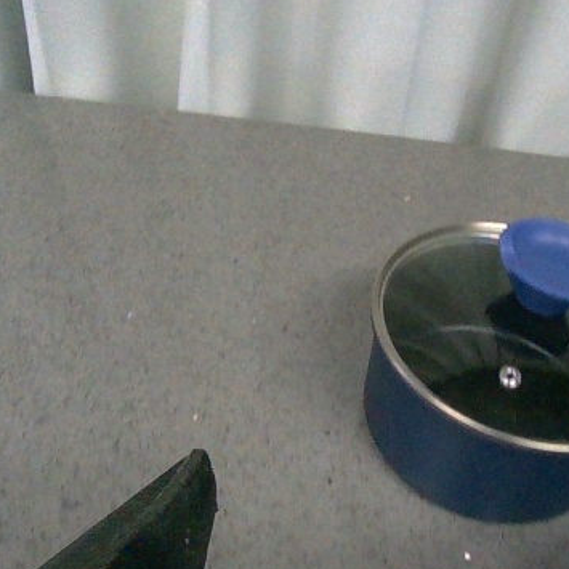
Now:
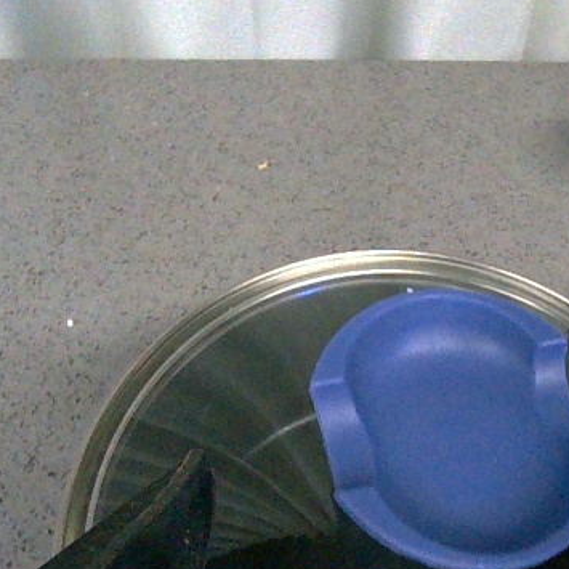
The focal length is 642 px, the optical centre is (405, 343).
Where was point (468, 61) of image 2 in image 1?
[540, 154]
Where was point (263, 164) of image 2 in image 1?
[407, 199]
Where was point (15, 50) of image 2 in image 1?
[247, 113]
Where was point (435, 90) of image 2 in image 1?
[517, 169]
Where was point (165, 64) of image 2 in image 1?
[341, 133]
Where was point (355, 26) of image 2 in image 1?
[467, 122]
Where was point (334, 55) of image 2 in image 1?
[450, 140]
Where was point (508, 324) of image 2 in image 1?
out of view
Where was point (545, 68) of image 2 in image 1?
out of view
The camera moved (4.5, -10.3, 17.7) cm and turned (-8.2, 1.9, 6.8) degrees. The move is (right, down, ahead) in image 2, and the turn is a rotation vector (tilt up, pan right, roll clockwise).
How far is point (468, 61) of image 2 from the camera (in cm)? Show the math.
Match in image 1: (540, 154)
Lens distortion: small
With the camera's turn undone = (540, 154) rotated by (8.2, -1.9, -6.8) degrees = (495, 36)
Shift in x = 495 − 468 = 27 px
Pixels from centre = 495 − 405 = 90 px
Depth = (focal length × move right − pixels from centre × move ahead) ÷ shift = (642 × 4.5 − 90 × 17.7) ÷ 27 = (2889 − 1593) ÷ 27 = 1296 ÷ 27 = 48.0 cm
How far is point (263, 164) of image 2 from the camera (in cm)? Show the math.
Match in image 1: (407, 199)
Lens distortion: small
With the camera's turn undone = (407, 199) rotated by (8.2, -1.9, -6.8) degrees = (362, 101)
Shift in x = 362 − 263 = 99 px
Pixels from centre = 362 − 405 = -43 px
Depth = (focal length × move right − pixels from centre × move ahead) ÷ shift = (642 × 4.5 − (-43) × 17.7) ÷ 99 = (2889 − (-761.1)) ÷ 99 = 3650.1 ÷ 99 = 36.9 cm
